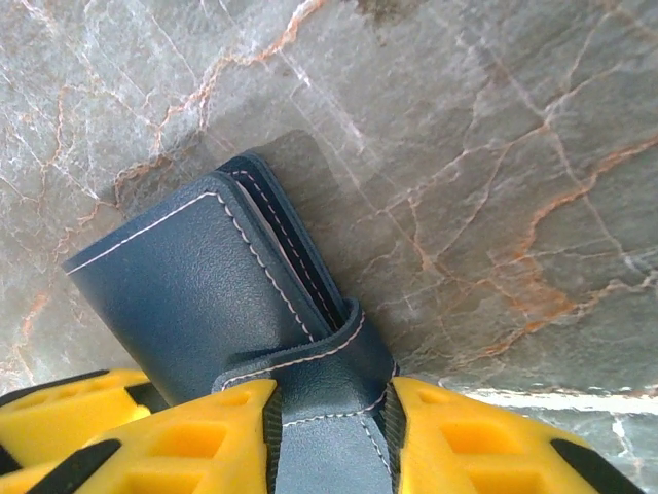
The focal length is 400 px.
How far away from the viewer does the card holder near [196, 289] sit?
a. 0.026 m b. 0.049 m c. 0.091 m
c. 0.091 m

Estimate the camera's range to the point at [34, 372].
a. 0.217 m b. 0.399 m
a. 0.217 m

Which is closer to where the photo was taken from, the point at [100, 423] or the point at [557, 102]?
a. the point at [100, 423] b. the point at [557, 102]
b. the point at [557, 102]

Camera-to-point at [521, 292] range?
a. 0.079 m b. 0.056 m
a. 0.079 m

